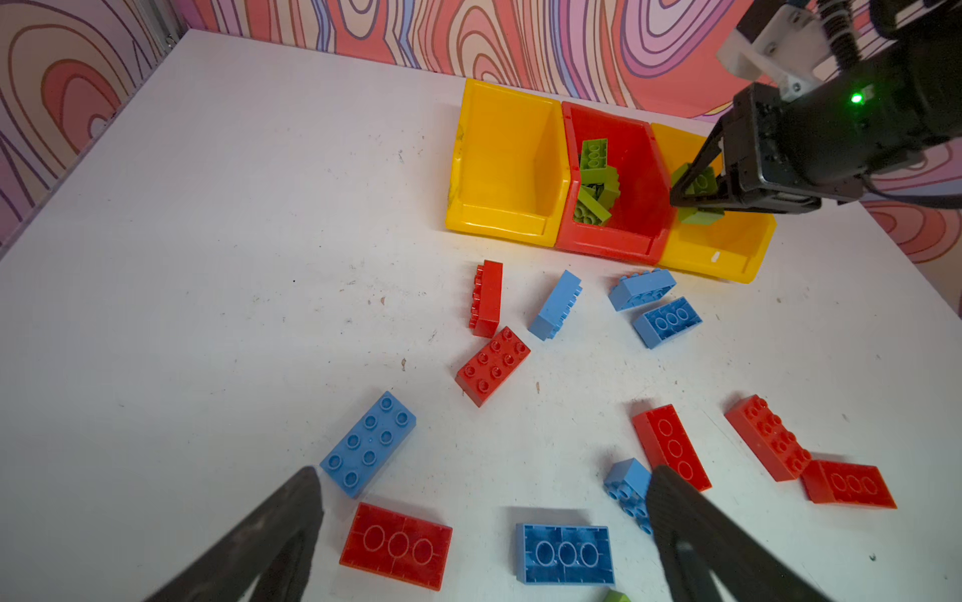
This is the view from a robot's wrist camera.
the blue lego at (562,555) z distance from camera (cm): 23
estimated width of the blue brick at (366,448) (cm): 3
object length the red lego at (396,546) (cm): 6
